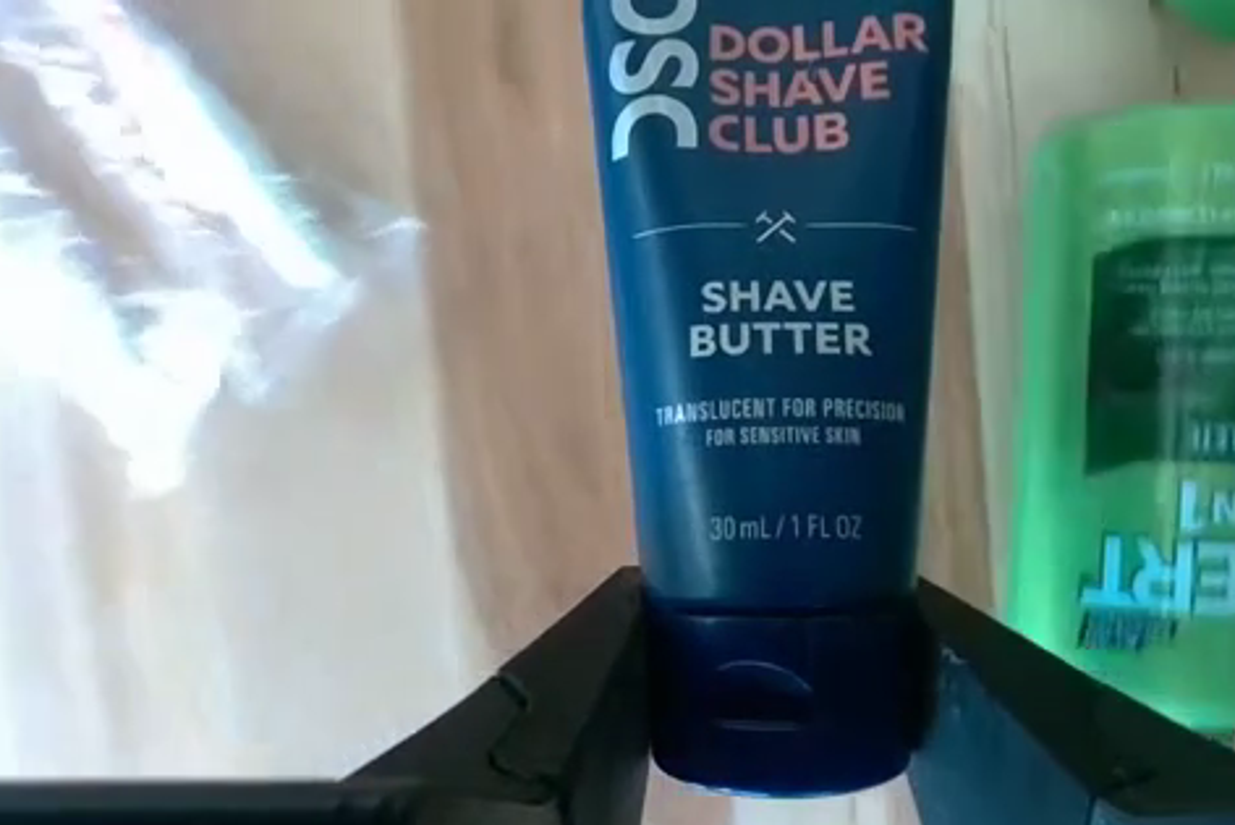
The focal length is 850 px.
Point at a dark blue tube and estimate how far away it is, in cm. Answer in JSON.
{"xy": [765, 263], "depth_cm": 8.4}
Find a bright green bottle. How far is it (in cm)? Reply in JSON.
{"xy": [1173, 498], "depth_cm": 10.4}
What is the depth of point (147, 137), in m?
0.14
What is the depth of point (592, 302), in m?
0.14
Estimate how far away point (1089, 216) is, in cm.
10.7
